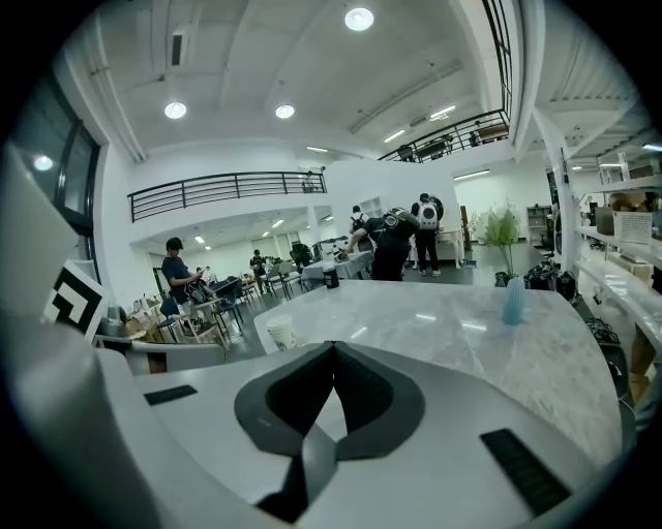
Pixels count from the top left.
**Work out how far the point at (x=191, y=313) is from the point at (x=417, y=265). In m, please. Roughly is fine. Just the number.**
4.1

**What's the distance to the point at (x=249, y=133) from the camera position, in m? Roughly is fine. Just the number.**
3.8

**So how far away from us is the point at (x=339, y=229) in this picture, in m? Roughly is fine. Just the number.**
5.3

